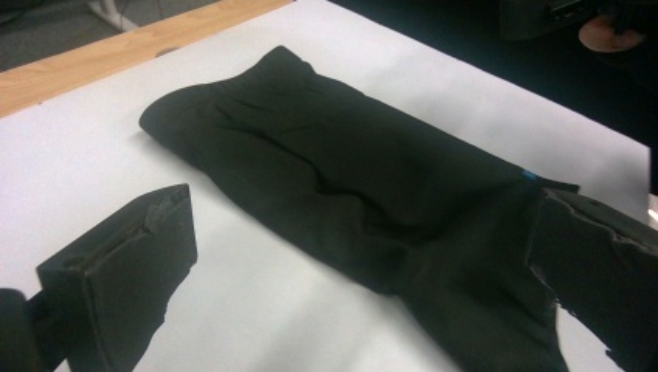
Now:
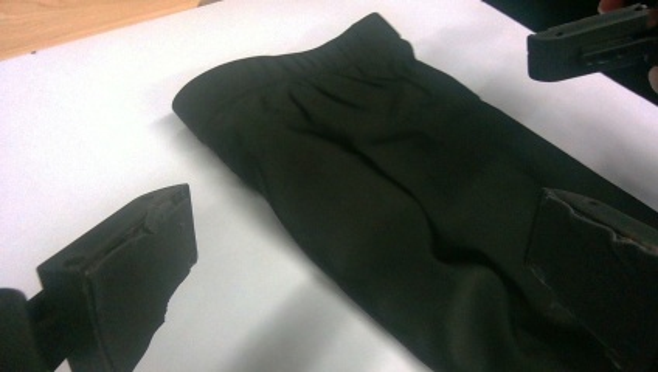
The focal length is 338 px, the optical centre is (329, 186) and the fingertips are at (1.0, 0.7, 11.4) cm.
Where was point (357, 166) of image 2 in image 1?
[266, 146]
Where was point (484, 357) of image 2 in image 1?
[346, 243]
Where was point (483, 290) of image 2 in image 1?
[347, 207]
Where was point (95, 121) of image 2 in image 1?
[87, 141]
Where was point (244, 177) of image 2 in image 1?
[192, 163]
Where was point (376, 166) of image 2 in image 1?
[282, 146]
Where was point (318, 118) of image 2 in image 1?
[239, 119]
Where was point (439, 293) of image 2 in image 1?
[320, 213]
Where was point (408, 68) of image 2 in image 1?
[309, 81]
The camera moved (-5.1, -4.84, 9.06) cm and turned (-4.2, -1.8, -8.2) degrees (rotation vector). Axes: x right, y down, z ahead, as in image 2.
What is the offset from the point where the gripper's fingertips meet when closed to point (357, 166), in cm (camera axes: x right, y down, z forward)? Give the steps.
Same point in image 1: (266, 146)
Lens distortion: small
Corrected for the turn = (266, 146) rotated by (4.2, 1.8, 8.2) degrees = (284, 113)
Shift in x = 284 - 357 = -73 px
Pixels from centre = 284 - 329 = -45 px
Depth = (focal length * move right - pixels from centre * move ahead) / shift = (338 * (-5.1) - (-45) * 9.06) / (-73) = (-1723.8 - (-407.7)) / (-73) = -1316.1 / (-73) = 18.0 cm
Right of the camera = (x - centre x) * depth / focal length = (357 - 329) * 18.0 / 338 = 1.5 cm
Down from the camera = (y - centre y) * depth / focal length = (166 - 186) * 18.0 / 338 = -1.1 cm
From the fingertips = (right, down, depth) - fingertips = (1.5, -1.1, 18.0) - (1.0, 0.7, 11.4) = (0.5, -1.8, 6.6) cm
Between the fingers? no
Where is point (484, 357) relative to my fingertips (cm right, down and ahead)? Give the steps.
Same point in image 1: (346, 243)
Lens distortion: small
Corrected for the turn = (346, 243) rotated by (4.2, 1.8, 8.2) degrees = (350, 221)
Shift in y = 221 - 357 = -136 px
Pixels from centre = 221 - 186 = 35 px
Depth = (focal length * move down - pixels from centre * move ahead) / shift = (338 * (-4.84) - 35 * 9.06) / (-136) = (-1635.92 - 317.1) / (-136) = -1953.02 / (-136) = 14.4 cm
Right of the camera = (x - centre x) * depth / focal length = (484 - 329) * 14.4 / 338 = 6.6 cm
Down from the camera = (y - centre y) * depth / focal length = (357 - 186) * 14.4 / 338 = 7.3 cm
From the fingertips = (right, down, depth) - fingertips = (6.6, 7.3, 14.4) - (1.0, 0.7, 11.4) = (5.6, 6.6, 3.0) cm
Between the fingers? no
